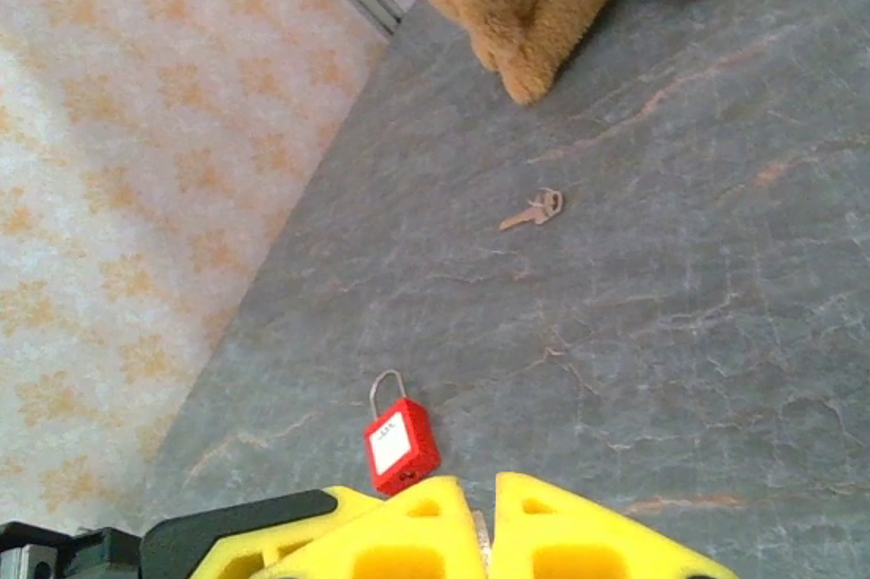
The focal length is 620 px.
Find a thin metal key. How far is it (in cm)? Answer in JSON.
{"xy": [548, 204], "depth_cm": 41.9}
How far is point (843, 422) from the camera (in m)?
0.240
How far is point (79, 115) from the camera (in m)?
0.627
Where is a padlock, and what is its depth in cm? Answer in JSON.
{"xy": [400, 444], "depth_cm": 36.5}
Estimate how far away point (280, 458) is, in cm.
47.2
